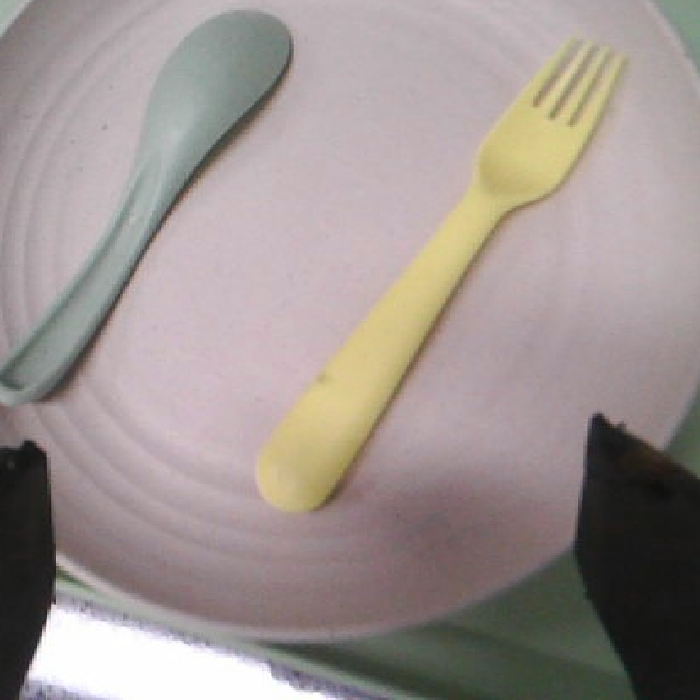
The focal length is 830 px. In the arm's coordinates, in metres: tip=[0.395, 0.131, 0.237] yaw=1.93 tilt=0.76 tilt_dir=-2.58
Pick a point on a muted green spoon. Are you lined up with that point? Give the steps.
Muted green spoon: pixel (234, 58)
Going straight down, the gripper lands at: (391, 549)
Offset right in the picture ≈ -0.039 m
Offset up in the picture ≈ 0.148 m
Picture right, in the arm's axes = (cos(yaw), sin(yaw)) = (cos(1.93), sin(1.93)) = (-0.352, 0.936)
Picture up, in the arm's axes = (-sin(yaw), cos(yaw)) = (-0.936, -0.352)
Move = offset right × picture right + offset up × picture up = -0.039 × (-0.352, 0.936) + 0.148 × (-0.936, -0.352) = (-0.125, -0.089) m
Goal = tip + move = (0.395, 0.131) + (-0.125, -0.089) = (0.270, 0.042) m
Length of the move = √((-0.125)² + (-0.089)²) = 0.153 m
Lined up (within 0.02 m)? 0.153 ≥ 0.02, so no
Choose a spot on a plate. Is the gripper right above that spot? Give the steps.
Plate: pixel (425, 2)
Going straight down, the gripper lands at: (391, 549)
Offset right in the picture ≈ 0.021 m
Offset up in the picture ≈ 0.168 m
Picture right, in the arm's axes = (cos(yaw), sin(yaw)) = (cos(1.93), sin(1.93)) = (-0.352, 0.936)
Picture up, in the arm's axes = (-sin(yaw), cos(yaw)) = (-0.936, -0.352)
Move = offset right × picture right + offset up × picture up = 0.021 × (-0.352, 0.936) + 0.168 × (-0.936, -0.352) = (-0.165, -0.039) m
Goal = tip + move = (0.395, 0.131) + (-0.165, -0.039) = (0.230, 0.092) m
Length of the move = √((-0.165)² + (-0.039)²) = 0.170 m
Lined up (within 0.02 m)? 0.170 ≥ 0.02, so no
